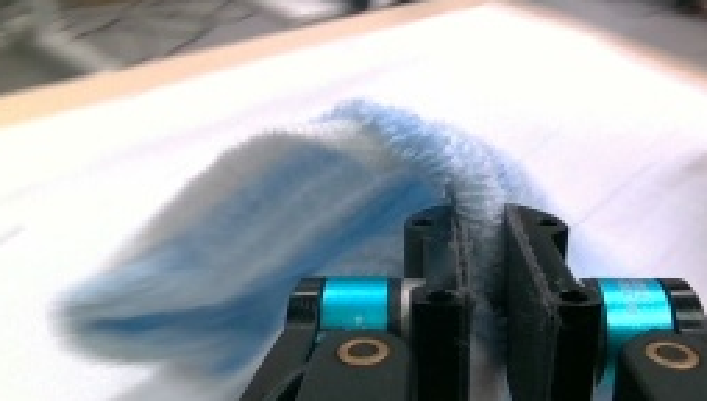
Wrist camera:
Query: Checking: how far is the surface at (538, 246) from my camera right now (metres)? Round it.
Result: 0.09
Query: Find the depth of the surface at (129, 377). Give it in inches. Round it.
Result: 9
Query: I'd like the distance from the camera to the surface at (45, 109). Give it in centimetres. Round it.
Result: 38
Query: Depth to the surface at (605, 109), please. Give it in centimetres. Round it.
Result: 47
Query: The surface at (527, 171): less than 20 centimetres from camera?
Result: No
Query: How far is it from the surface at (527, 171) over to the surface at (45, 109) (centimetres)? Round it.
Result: 29
